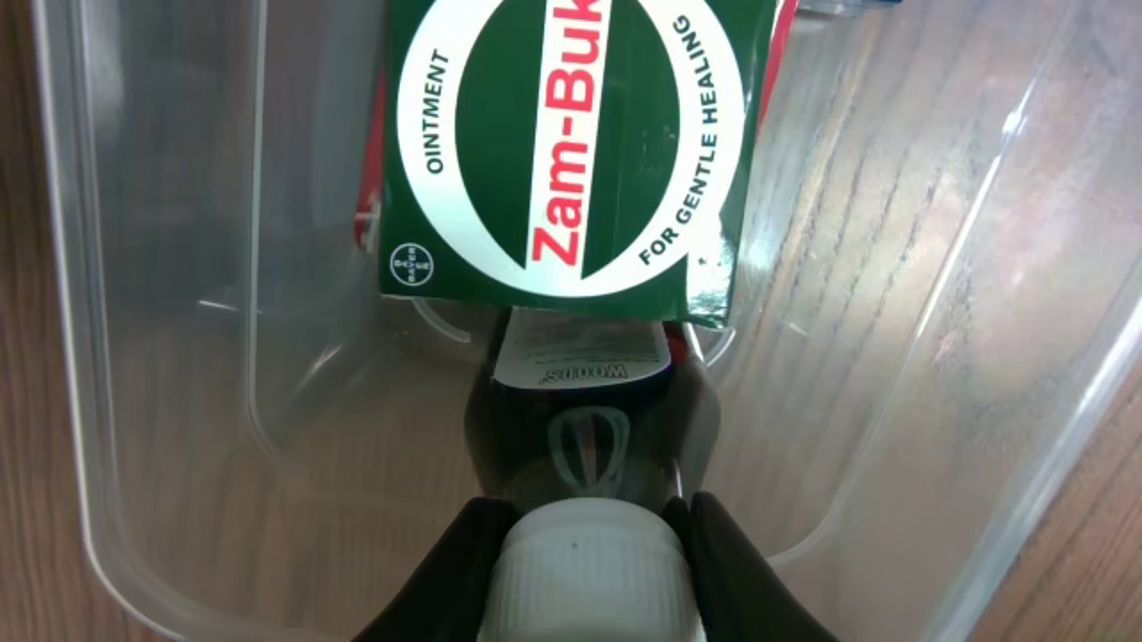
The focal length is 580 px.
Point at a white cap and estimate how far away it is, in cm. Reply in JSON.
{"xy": [593, 571], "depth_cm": 7.1}
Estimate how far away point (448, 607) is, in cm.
6.4
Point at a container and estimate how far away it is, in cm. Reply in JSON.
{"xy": [921, 366], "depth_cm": 18.1}
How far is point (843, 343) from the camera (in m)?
0.179
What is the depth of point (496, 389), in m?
0.106
